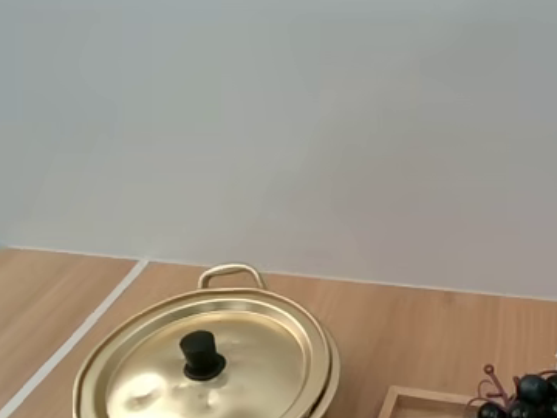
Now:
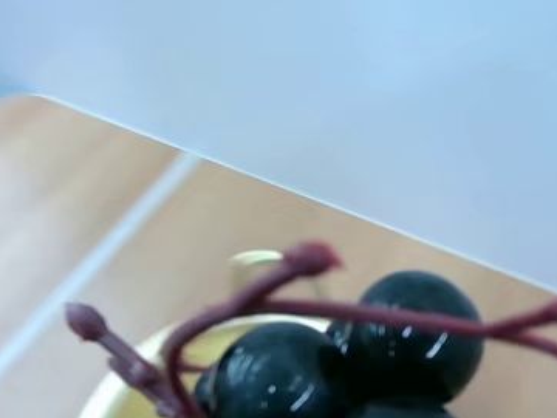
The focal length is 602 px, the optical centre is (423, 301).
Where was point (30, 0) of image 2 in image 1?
[18, 163]
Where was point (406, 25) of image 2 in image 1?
[296, 111]
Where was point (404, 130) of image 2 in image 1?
[305, 187]
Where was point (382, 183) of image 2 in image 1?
[296, 237]
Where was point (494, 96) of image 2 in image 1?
[357, 144]
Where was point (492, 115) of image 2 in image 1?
[359, 158]
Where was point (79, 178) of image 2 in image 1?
[52, 291]
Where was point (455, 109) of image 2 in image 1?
[336, 160]
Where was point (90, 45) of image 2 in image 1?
[64, 187]
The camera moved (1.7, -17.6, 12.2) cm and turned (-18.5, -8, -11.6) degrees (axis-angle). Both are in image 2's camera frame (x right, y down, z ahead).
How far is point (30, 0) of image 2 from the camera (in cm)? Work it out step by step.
Same point in image 1: (18, 163)
Lens distortion: too large to triangulate
Depth by eye ≈ 43.2 cm
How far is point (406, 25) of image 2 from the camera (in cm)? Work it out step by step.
Same point in image 1: (296, 111)
Lens distortion: small
Corrected for the turn = (296, 111) rotated by (18.5, 8, 11.6) degrees = (436, -148)
Shift in y = -148 − 25 = -173 px
Pixels from centre = -148 − 301 = -449 px
Depth = (focal length × move down − pixels from centre × move ahead) ÷ shift = (602 × (-17.6) − (-449) × 12.2) ÷ (-173) = (-10595.2 − (-5477.8)) ÷ (-173) = -5117.4 ÷ (-173) = 29.6 cm
